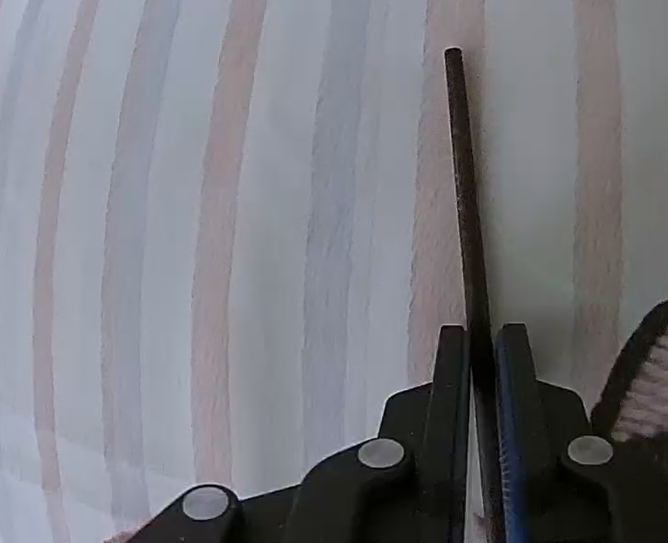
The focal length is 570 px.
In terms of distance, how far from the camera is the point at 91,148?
0.18 metres

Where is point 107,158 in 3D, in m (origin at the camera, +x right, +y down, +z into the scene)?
(-0.078, -0.035, 0.179)

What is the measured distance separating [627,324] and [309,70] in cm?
10.8

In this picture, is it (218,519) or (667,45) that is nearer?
(218,519)

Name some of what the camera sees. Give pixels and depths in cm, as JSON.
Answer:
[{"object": "dark chopstick", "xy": [467, 195], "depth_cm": 13.1}, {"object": "striped cloth", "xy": [195, 119], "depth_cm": 16.5}]

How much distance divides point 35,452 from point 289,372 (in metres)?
0.13

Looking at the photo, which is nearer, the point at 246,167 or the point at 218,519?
the point at 218,519

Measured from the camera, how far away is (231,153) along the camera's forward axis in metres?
0.16

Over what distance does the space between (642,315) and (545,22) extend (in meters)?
0.08

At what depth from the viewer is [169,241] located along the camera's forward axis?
168 millimetres

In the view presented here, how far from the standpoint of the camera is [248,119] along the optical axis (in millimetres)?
158

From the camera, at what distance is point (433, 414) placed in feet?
0.31

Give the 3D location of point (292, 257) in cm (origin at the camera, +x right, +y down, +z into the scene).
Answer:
(-1.1, -0.4, 15.3)

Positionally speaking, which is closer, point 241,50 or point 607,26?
point 607,26

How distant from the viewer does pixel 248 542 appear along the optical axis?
7.5 centimetres

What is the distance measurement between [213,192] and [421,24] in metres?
0.07

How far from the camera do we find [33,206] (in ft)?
0.64

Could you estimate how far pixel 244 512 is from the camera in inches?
3.13
